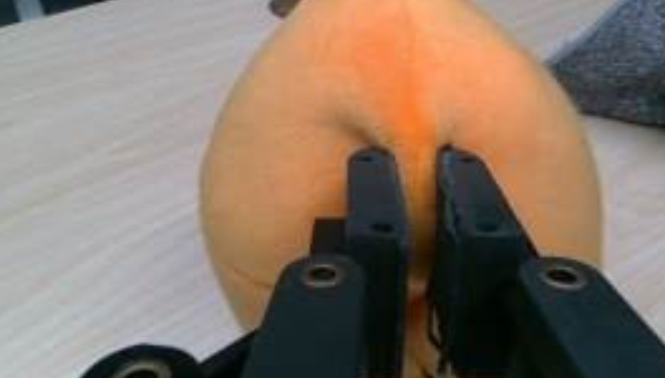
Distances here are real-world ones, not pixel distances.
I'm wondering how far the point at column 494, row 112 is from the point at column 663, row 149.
243 mm.

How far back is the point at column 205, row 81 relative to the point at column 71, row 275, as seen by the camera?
99 mm.

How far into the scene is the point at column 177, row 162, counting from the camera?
292 mm.

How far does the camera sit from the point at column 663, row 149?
299 mm.

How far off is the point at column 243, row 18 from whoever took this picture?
398 mm.

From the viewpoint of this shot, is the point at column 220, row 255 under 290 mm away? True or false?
True.

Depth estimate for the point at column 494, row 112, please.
112 mm.

